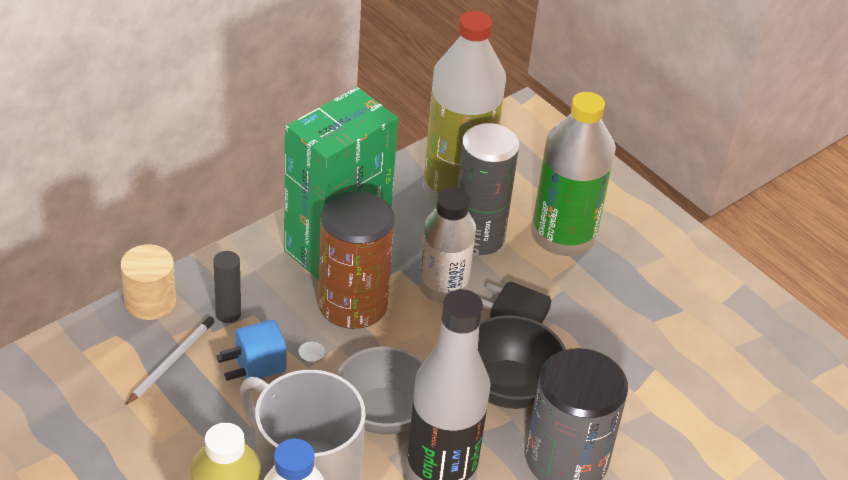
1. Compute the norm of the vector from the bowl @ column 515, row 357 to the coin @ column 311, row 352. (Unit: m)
0.19
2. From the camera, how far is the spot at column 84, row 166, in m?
1.78
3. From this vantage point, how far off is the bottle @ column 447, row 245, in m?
1.41
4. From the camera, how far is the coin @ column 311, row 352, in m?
1.41
